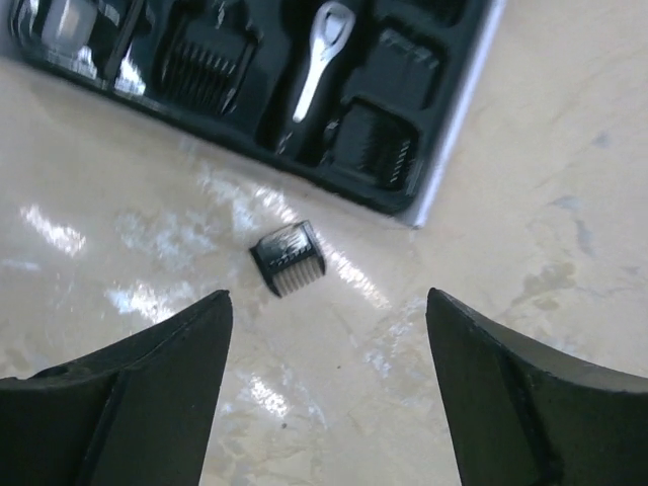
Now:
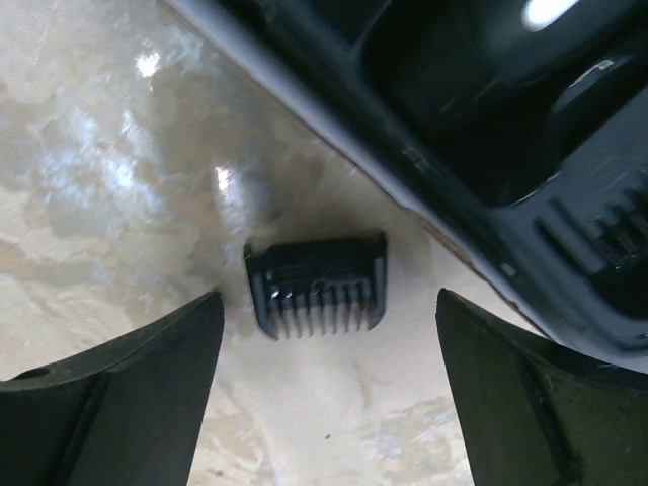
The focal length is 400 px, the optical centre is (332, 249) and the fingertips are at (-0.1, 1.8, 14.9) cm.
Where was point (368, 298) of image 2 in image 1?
[311, 252]
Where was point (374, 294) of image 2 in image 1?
[313, 249]
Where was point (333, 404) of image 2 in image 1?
[330, 338]
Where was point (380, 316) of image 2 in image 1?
[323, 262]
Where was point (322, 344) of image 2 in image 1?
[306, 294]
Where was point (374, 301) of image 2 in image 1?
[315, 253]
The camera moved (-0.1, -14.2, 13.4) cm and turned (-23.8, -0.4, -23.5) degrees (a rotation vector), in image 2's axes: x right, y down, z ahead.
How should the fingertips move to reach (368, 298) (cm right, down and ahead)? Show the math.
Match in image 1: (311, 252)
Lens distortion: small
Corrected for the turn = (311, 252) rotated by (23.8, 0.4, 23.5) degrees = (349, 72)
Shift in y = 72 − 298 = -226 px
Pixels from centre = 72 − 249 = -177 px
Depth = (focal length × move down − pixels from centre × move ahead) ÷ shift = (400 × (-14.2) − (-177) × 13.4) ÷ (-226) = (-5680 − (-2371.8)) ÷ (-226) = -3308.2 ÷ (-226) = 14.6 cm
Right of the camera = (x − centre x) × depth ÷ focal length = (368 − 332) × 14.6 ÷ 400 = 1.3 cm
Down from the camera = (y − centre y) × depth ÷ focal length = (298 − 249) × 14.6 ÷ 400 = 1.8 cm
Offset = (right, down, depth) − fingertips = (1.3, 1.8, 14.6) − (-0.1, 1.8, 14.9) = (1.4, 0.0, -0.3) cm
If I closed now, would that point be between the fingertips? yes
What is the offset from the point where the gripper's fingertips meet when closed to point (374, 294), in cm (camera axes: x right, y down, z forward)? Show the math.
Match in image 1: (313, 249)
Lens distortion: small
Corrected for the turn = (313, 249) rotated by (23.8, 0.4, 23.5) degrees = (352, 70)
Shift in y = 70 − 294 = -224 px
Pixels from centre = 70 − 249 = -179 px
Depth = (focal length × move down − pixels from centre × move ahead) ÷ shift = (400 × (-14.2) − (-179) × 13.4) ÷ (-224) = (-5680 − (-2398.6)) ÷ (-224) = -3281.4 ÷ (-224) = 14.6 cm
Right of the camera = (x − centre x) × depth ÷ focal length = (374 − 332) × 14.6 ÷ 400 = 1.5 cm
Down from the camera = (y − centre y) × depth ÷ focal length = (294 − 249) × 14.6 ÷ 400 = 1.6 cm
Offset = (right, down, depth) − fingertips = (1.5, 1.6, 14.6) − (-0.1, 1.8, 14.9) = (1.6, -0.2, -0.3) cm
If I closed now, would that point be between the fingertips? yes
